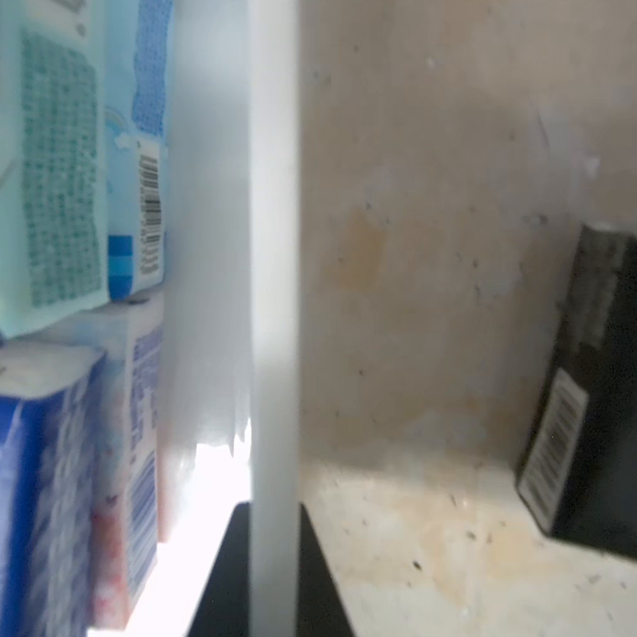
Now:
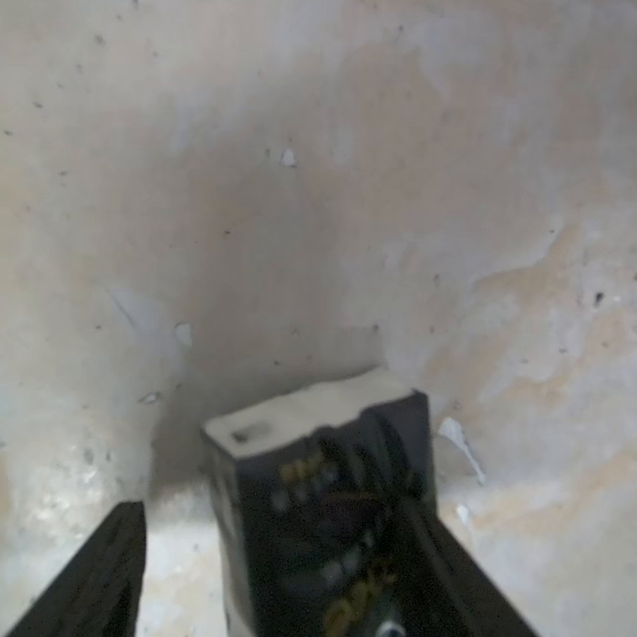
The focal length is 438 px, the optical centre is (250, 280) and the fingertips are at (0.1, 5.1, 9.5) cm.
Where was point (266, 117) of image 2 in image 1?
out of view
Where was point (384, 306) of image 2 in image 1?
out of view
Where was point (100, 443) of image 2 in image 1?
[472, 249]
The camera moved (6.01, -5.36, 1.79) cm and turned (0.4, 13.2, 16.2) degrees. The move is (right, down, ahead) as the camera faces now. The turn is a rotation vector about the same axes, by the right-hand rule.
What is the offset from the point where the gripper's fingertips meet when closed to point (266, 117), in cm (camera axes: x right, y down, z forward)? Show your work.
Same point in image 1: out of view, so can't triangulate
Depth: about 9.4 cm
Right of the camera: about 0.3 cm
Down from the camera: about -3.3 cm
Offset = (right, down, depth) - fingertips = (0.3, -3.3, 9.4) - (0.1, 5.1, 9.5) = (0.2, -8.4, -0.1) cm
If I closed now, would that point be between the fingertips? no
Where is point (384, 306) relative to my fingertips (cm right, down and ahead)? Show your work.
Same point in image 1: out of view, so can't triangulate
Depth: about 10.3 cm
Right of the camera = (x - centre x) * depth / focal length = (384 - 250) * 10.3 / 438 = 3.2 cm
Down from the camera = (y - centre y) * depth / focal length = (306 - 280) * 10.3 / 438 = 0.6 cm
Offset = (right, down, depth) - fingertips = (3.2, 0.6, 10.3) - (0.1, 5.1, 9.5) = (3.1, -4.5, 0.8) cm
If I closed now, would that point be between the fingertips? no
